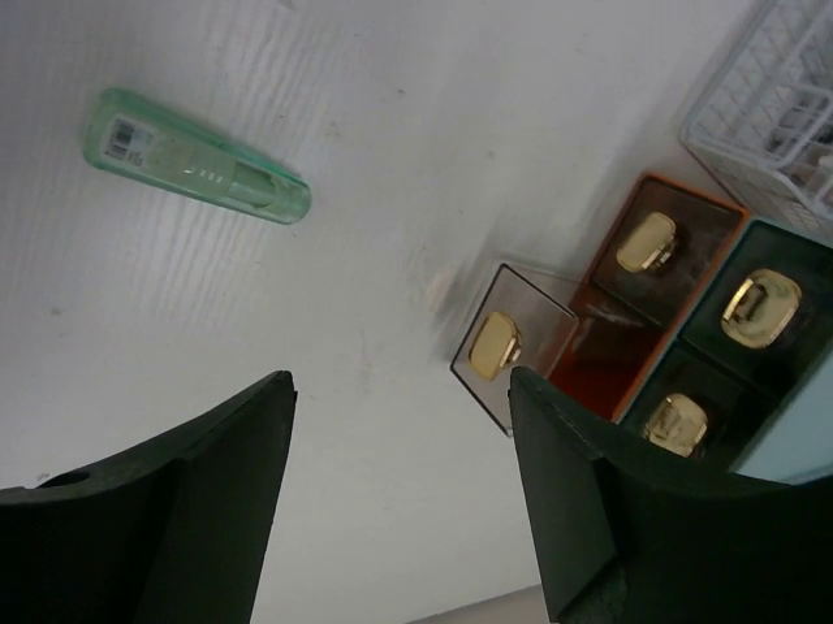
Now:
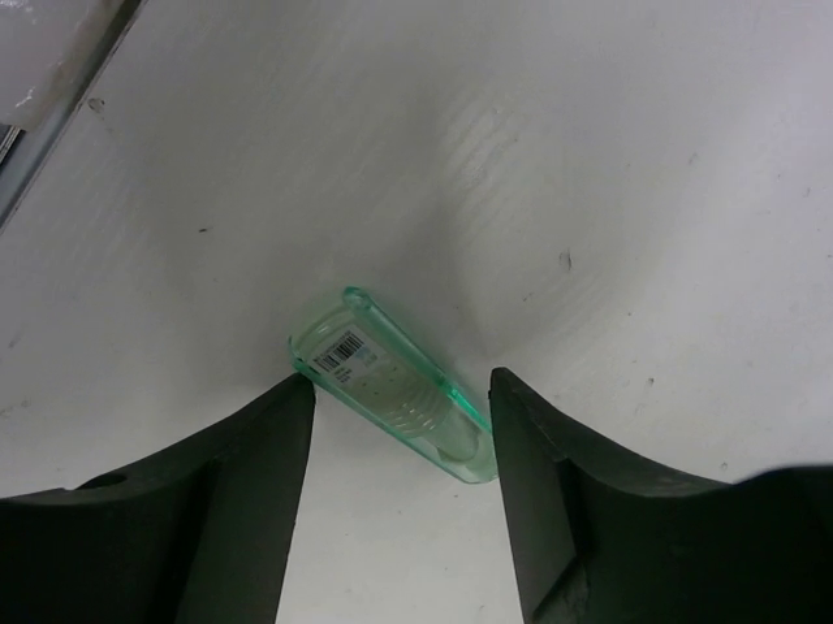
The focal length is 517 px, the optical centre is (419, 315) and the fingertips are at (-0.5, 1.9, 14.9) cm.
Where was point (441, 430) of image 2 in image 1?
[241, 186]
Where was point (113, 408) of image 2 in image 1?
out of view
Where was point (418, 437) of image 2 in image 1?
[225, 197]
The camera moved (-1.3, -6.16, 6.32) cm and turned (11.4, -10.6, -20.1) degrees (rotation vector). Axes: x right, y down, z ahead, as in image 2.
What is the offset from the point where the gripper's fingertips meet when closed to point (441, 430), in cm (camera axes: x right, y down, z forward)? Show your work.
In image 1: (241, 186)
Lens distortion: small
Without the rotation = (241, 186) rotated by (-11.4, 10.6, 20.1) degrees = (379, 259)
Shift in y = 259 - 430 = -171 px
Pixels from centre = 259 - 315 = -56 px
Depth = (focal length × move down - pixels from centre × move ahead) / shift = (517 × (-6.16) - (-56) × 6.32) / (-171) = (-3184.72 - (-353.92)) / (-171) = -2830.8 / (-171) = 16.6 cm
Right of the camera = (x - centre x) × depth / focal length = (441 - 419) × 16.6 / 517 = 0.7 cm
Down from the camera = (y - centre y) × depth / focal length = (430 - 315) × 16.6 / 517 = 3.7 cm
From the fingertips = (right, down, depth) - fingertips = (0.7, 3.7, 16.6) - (-0.5, 1.9, 14.9) = (1.2, 1.8, 1.7) cm
Is that point where the fingertips would close? no
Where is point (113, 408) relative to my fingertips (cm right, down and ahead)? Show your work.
In image 1: out of view, so can't triangulate
Estimated depth ≈ 14.8 cm
Right of the camera = (x - centre x) × depth / focal length = (113 - 419) × 14.8 / 517 = -8.8 cm
Down from the camera = (y - centre y) × depth / focal length = (408 - 315) × 14.8 / 517 = 2.7 cm
From the fingertips = (right, down, depth) - fingertips = (-8.8, 2.7, 14.8) - (-0.5, 1.9, 14.9) = (-8.3, 0.8, -0.1) cm
Is that point where the fingertips would close? no
